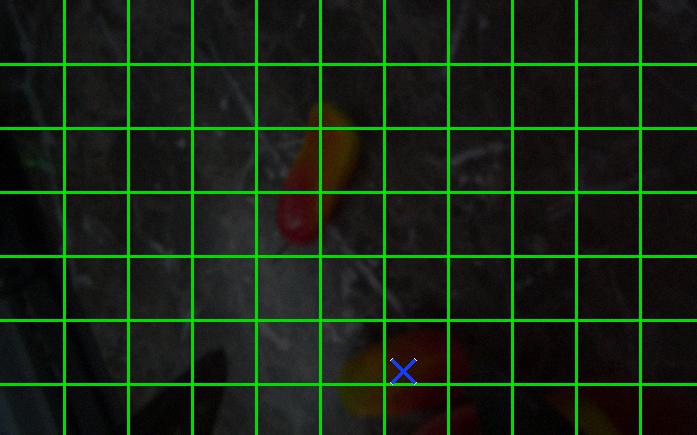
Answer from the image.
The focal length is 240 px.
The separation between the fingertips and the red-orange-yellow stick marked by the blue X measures 6 centimeters.
